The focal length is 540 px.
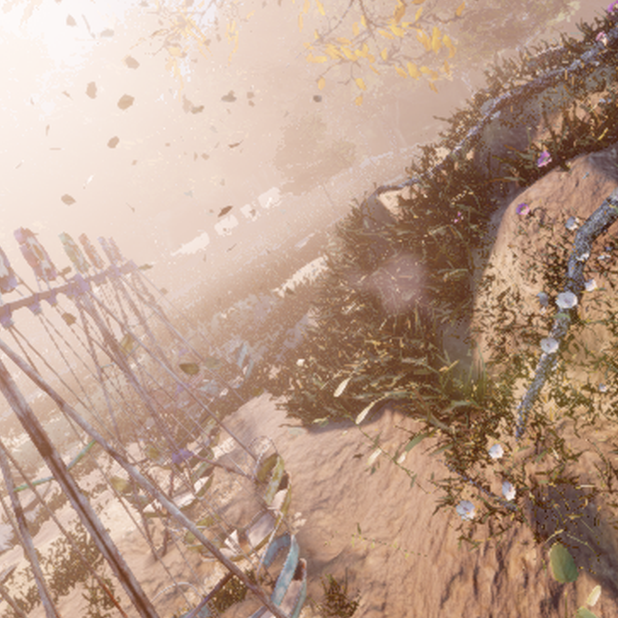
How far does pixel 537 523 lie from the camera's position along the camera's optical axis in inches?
271

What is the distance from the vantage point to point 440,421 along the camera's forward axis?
10.5 meters

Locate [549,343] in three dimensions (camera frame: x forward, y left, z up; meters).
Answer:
(7.68, -3.25, -0.40)

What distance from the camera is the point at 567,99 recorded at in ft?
37.7

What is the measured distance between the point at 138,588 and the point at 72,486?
1388 mm

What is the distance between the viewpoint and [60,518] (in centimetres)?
1854

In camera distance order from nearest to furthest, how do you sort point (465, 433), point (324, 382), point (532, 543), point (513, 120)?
1. point (532, 543)
2. point (465, 433)
3. point (513, 120)
4. point (324, 382)

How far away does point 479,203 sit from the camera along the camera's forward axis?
12442 millimetres

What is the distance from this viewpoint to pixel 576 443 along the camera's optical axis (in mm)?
7241

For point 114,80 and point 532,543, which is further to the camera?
point 114,80

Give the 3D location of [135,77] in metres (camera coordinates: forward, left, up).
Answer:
(69.58, 23.71, 31.73)

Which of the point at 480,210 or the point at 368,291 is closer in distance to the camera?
the point at 480,210

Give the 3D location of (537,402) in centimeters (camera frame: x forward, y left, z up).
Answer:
(830, -328, -127)

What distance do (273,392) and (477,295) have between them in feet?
29.8

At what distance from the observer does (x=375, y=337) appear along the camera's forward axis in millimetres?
13258

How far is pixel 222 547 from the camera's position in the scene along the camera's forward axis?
35.3ft

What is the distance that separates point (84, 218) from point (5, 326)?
232 ft

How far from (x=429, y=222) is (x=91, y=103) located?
68450 mm

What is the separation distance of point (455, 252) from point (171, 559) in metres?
9.09

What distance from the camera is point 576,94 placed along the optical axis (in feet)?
37.7

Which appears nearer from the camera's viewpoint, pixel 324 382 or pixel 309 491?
pixel 309 491

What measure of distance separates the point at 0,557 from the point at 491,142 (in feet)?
62.5

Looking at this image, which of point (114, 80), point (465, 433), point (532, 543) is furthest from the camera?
point (114, 80)
